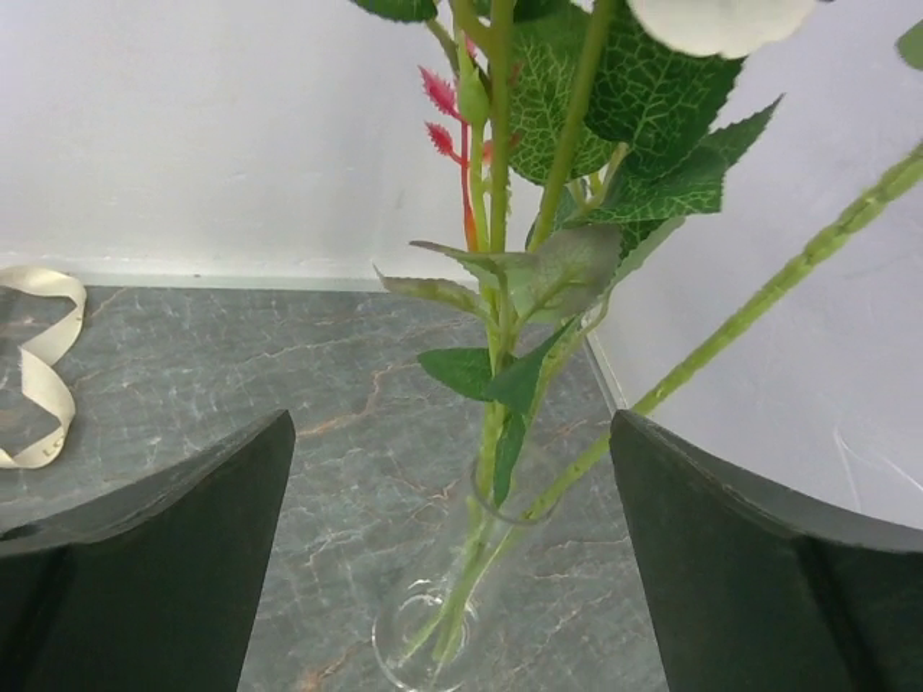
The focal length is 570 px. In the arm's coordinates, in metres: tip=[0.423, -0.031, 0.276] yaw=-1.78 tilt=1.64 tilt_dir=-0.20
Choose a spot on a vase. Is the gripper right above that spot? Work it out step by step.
Vase: pixel (456, 594)
Where the gripper would land: (370, 683)
Offset right in the image: about 0.030 m
Offset up in the image: about 0.013 m
Image right, in the arm's axes = (cos(yaw), sin(yaw)) = (cos(-1.78), sin(-1.78)) = (-0.208, -0.978)
Image up, in the arm's axes = (-sin(yaw), cos(yaw)) = (0.978, -0.208)
Move = offset right * image right + offset up * image up = 0.030 * (-0.208, -0.978) + 0.013 * (0.978, -0.208) = (0.006, -0.032) m
New position = tip + move = (0.423, -0.031) + (0.006, -0.032) = (0.429, -0.063) m
Distance to move = sqrt(0.006^2 + (-0.032)^2) = 0.033 m
Lined up (within 0.02 m)? 0.033 >= 0.02, so no
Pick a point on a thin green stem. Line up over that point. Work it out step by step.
Thin green stem: pixel (563, 169)
Where the gripper would land: (370, 683)
Offset right in the image: about 0.012 m
Offset up in the image: about 0.021 m
Image right, in the arm's axes = (cos(yaw), sin(yaw)) = (cos(-1.78), sin(-1.78)) = (-0.208, -0.978)
Image up, in the arm's axes = (-sin(yaw), cos(yaw)) = (0.978, -0.208)
Move = offset right * image right + offset up * image up = 0.012 * (-0.208, -0.978) + 0.021 * (0.978, -0.208) = (0.018, -0.016) m
New position = tip + move = (0.423, -0.031) + (0.018, -0.016) = (0.441, -0.047) m
Distance to move = sqrt(0.018^2 + (-0.016)^2) = 0.024 m
Lined up to begin with (within 0.02 m)? 0.024 >= 0.02, so no
